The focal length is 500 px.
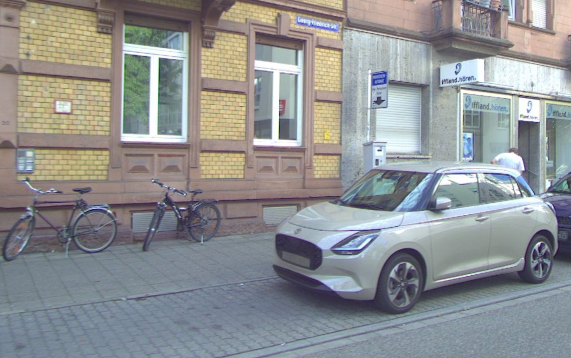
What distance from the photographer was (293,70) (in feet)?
33.8

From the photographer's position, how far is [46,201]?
24.5 ft

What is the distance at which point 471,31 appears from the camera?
39.0 feet

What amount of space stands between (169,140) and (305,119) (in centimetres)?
292

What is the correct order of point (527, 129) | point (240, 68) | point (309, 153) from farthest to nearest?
point (527, 129)
point (309, 153)
point (240, 68)

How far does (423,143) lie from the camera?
1222 centimetres

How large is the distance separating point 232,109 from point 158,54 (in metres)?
1.61

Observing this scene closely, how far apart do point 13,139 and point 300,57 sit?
5.53 m

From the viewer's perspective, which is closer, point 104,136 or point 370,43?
point 104,136

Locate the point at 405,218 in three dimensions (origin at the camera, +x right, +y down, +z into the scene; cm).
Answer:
(126, 39, 538)

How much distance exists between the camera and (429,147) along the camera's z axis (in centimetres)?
1224

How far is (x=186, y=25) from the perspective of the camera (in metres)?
8.85

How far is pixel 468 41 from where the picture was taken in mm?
12085

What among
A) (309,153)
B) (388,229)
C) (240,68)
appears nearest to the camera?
(388,229)

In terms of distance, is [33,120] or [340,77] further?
[340,77]

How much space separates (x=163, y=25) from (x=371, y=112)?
4.84 m

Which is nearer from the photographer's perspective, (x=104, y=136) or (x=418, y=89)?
(x=104, y=136)

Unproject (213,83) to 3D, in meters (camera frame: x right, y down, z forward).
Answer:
(-1.32, -1.67, 9.10)

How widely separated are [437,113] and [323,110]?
11.3 feet

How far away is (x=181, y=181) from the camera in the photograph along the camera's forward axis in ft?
29.1

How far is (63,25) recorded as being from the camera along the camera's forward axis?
7.69m

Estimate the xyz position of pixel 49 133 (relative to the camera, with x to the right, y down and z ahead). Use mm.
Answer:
(-3605, -665, 7620)

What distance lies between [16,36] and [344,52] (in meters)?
6.28
